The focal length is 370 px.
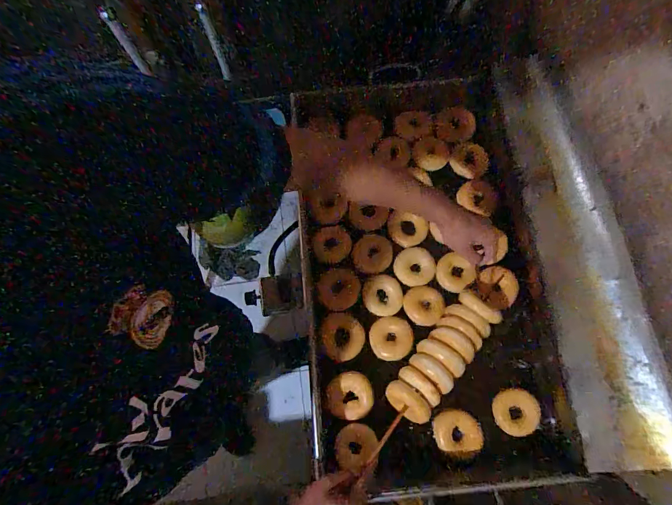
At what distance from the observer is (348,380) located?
0.76m

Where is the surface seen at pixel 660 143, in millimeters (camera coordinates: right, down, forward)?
(525, -176, 602)

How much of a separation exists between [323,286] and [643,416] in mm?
617

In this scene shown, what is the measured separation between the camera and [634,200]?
0.66 m

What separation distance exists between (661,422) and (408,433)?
0.42m

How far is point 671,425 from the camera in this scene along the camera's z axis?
2.004 ft

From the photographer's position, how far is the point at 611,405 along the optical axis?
0.66 meters

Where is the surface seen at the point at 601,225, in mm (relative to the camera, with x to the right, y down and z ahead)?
(501, -51, 702)

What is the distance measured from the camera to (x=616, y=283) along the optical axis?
2.272 feet

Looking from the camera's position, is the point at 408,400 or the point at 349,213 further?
the point at 349,213

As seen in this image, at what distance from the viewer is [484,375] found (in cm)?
79.5

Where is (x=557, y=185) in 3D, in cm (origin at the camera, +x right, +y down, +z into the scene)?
(44.6, -13.6, 74.8)

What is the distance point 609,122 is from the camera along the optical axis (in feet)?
2.11

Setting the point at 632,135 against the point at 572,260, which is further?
the point at 572,260

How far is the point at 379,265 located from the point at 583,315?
41.0 centimetres

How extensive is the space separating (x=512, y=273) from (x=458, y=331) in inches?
8.03

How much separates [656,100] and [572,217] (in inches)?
9.21

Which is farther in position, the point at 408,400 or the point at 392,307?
the point at 392,307

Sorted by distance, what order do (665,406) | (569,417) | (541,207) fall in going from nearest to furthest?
1. (665,406)
2. (569,417)
3. (541,207)

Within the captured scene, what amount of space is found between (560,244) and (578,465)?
40.5cm

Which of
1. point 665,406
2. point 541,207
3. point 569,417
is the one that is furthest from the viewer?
point 541,207

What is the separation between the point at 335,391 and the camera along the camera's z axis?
0.76m

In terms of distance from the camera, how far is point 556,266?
766 millimetres
